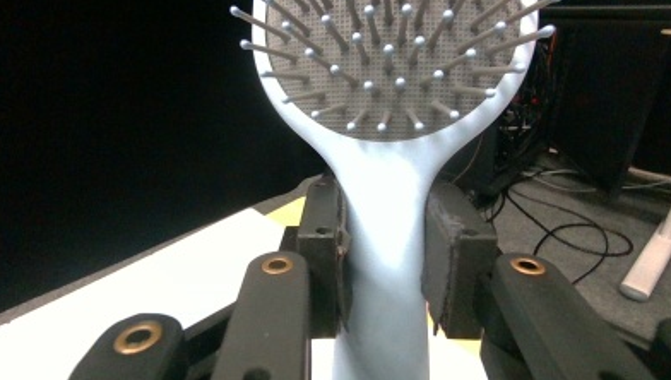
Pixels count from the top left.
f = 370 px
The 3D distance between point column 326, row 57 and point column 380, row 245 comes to 4.5 cm.
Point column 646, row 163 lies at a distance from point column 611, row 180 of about 28.8 cm.
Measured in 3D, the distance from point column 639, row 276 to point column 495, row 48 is 140.1 cm.
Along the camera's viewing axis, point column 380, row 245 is 8.9 cm out.
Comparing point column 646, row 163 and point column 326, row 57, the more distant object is point column 646, row 163.
